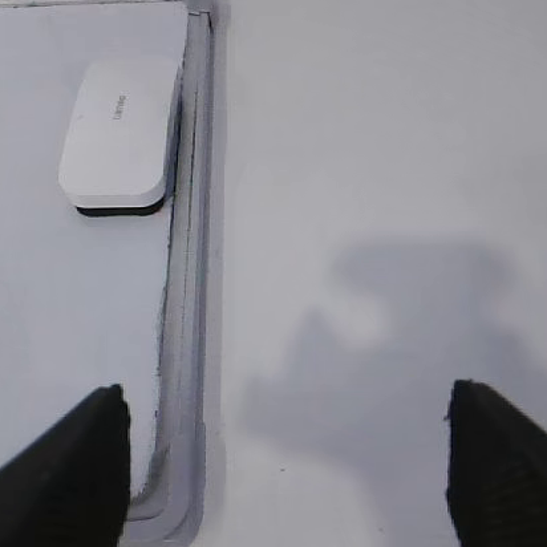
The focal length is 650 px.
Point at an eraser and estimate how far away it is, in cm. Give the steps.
Position in the image: (121, 133)
Opposite edges: (69, 125), (173, 138)
Span in the image = √((173 − 69)² + (138 − 125)²) = 105 px
Physical span ≈ 6.4 cm
Depth = focal length × physical span / span in the image = 650 × 6.4 / 105 = 39.6 cm
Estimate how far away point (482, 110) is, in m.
0.466
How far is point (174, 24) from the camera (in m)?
0.524
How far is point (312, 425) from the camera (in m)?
0.326
